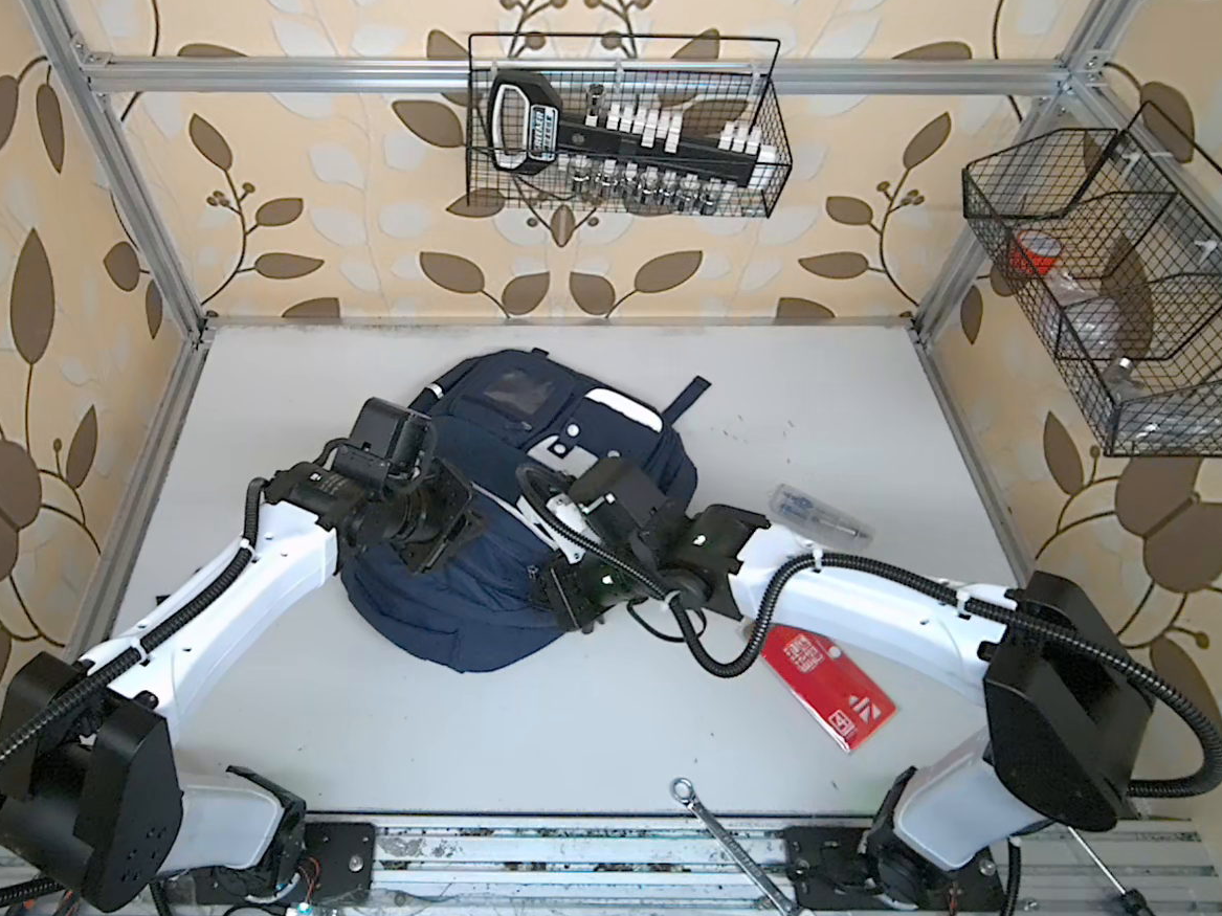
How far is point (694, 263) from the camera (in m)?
1.184
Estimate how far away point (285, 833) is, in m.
0.662
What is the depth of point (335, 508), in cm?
58.1
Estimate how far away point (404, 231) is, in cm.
114.1
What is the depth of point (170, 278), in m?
1.194
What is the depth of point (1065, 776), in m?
0.438
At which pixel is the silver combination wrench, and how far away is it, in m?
(684, 791), 0.799 m
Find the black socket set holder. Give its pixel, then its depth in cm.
(529, 129), 87.6 cm
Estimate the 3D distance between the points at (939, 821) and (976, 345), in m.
0.798
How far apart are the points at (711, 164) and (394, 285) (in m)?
0.557
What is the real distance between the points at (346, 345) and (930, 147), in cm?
88.2
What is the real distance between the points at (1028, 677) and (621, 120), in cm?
64.6
